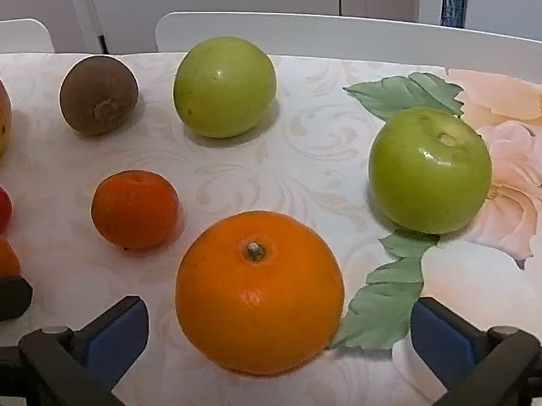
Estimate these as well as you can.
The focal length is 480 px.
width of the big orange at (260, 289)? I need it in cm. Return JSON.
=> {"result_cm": 5.6}
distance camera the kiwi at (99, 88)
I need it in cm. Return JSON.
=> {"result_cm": 26.0}
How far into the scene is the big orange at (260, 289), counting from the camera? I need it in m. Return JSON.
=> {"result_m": 0.146}
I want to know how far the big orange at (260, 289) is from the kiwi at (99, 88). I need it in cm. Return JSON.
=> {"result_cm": 17.5}
